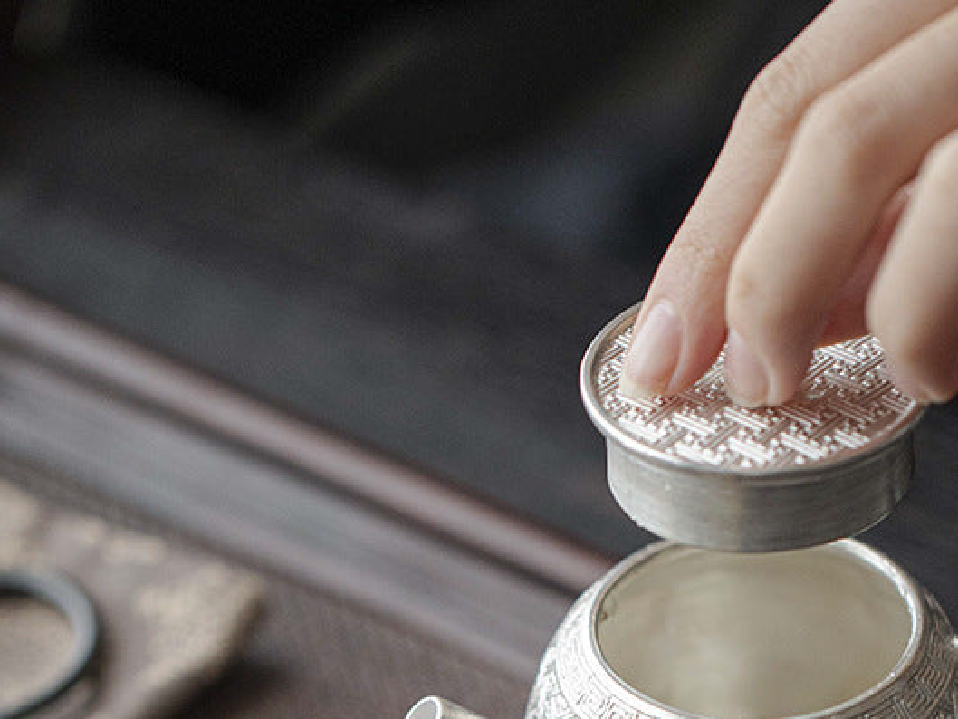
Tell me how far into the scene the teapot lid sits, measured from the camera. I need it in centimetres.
46.2
